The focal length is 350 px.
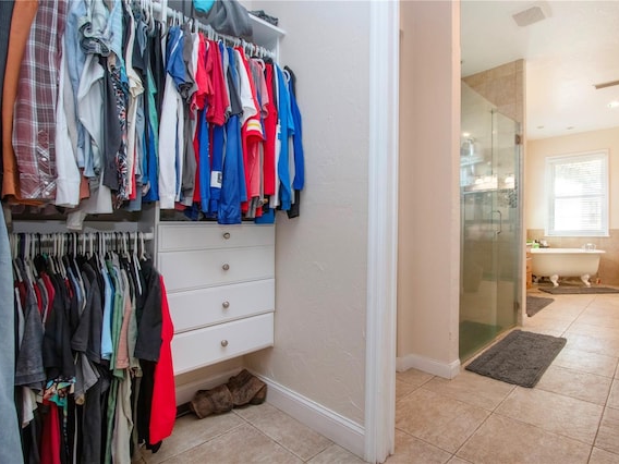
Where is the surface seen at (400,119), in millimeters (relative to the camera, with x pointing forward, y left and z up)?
(2385, -620, 765)

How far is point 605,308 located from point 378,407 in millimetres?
4110

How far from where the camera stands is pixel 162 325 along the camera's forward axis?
4.36 feet

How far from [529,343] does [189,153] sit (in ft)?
9.64

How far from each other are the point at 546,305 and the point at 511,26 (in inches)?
124

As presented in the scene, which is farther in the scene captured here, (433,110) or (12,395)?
(433,110)

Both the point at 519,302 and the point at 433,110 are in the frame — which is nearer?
the point at 433,110

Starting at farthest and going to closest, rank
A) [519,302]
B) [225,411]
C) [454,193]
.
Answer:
[519,302], [454,193], [225,411]

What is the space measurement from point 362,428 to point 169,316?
91cm

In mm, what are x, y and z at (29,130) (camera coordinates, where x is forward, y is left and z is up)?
(1104, 856, 312)

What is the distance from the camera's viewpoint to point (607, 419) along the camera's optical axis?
5.67ft

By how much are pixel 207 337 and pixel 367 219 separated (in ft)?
2.98

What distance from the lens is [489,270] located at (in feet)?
9.53

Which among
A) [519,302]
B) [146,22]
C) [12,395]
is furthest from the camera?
[519,302]

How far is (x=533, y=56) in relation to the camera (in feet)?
11.4

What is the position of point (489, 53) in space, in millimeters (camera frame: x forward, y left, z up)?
(3393, -1755, 1730)

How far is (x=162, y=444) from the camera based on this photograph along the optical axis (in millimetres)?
1549

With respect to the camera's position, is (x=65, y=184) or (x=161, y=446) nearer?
(x=65, y=184)

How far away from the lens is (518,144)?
3352 millimetres

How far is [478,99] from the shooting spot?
278cm

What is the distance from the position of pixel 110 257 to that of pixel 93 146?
433mm

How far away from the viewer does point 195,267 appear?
1610 millimetres

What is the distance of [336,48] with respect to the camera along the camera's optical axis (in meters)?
1.62
